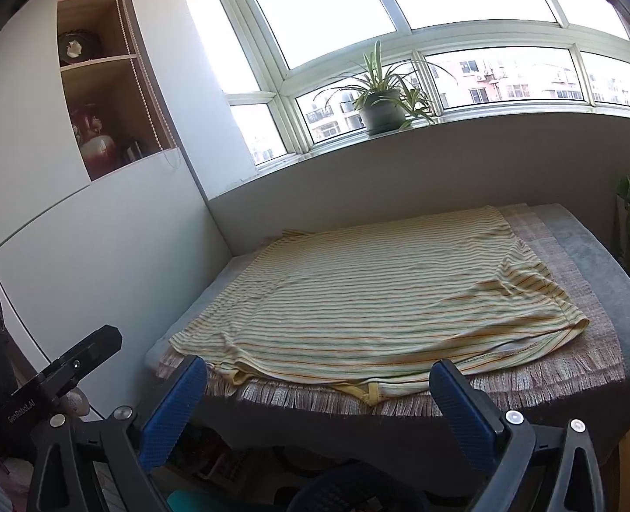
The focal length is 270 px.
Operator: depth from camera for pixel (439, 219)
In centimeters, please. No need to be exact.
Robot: approx. 48 cm
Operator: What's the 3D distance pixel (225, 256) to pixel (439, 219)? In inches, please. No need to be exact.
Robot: approx. 25 in
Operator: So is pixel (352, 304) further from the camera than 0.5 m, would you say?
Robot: no
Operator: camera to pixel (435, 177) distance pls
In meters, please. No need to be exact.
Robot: approx. 0.51 m
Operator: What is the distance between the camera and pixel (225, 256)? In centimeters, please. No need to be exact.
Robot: approx. 83 cm
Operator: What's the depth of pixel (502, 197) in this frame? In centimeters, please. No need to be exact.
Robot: approx. 46 cm
